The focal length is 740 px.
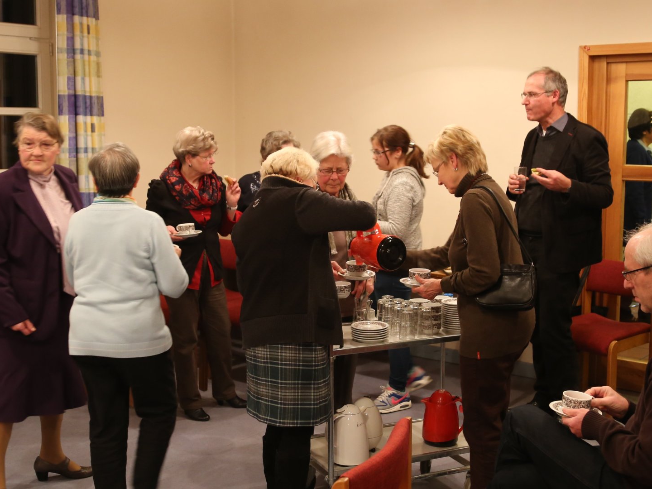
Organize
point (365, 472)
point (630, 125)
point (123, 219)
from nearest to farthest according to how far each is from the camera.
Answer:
point (365, 472) → point (123, 219) → point (630, 125)

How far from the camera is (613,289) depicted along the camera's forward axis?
14.1 feet

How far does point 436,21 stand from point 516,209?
176cm

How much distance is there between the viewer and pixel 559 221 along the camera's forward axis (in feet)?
12.4

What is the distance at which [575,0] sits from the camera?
446cm

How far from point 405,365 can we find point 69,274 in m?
2.10

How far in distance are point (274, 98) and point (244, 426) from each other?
3.08 metres

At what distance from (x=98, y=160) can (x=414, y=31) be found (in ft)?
10.6

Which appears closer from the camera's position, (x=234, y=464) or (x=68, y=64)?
(x=234, y=464)

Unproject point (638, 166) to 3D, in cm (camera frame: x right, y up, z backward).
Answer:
(187, 47, -446)

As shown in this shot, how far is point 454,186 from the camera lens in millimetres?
2793

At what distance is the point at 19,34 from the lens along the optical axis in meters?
5.21

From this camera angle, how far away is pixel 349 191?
3487 millimetres

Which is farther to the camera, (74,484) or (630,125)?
(630,125)

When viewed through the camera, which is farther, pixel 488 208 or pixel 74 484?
pixel 74 484

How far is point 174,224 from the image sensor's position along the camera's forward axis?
3.91 metres

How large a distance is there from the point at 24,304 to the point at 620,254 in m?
3.47

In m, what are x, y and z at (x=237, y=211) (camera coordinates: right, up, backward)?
(-0.53, 0.20, -4.42)

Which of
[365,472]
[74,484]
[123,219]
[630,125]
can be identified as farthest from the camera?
[630,125]

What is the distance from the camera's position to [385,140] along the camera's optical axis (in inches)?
160

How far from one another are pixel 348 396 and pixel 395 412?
79 centimetres

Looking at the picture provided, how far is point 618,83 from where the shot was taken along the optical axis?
446cm

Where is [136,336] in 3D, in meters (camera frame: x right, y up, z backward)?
(-0.64, -0.31, -2.52)
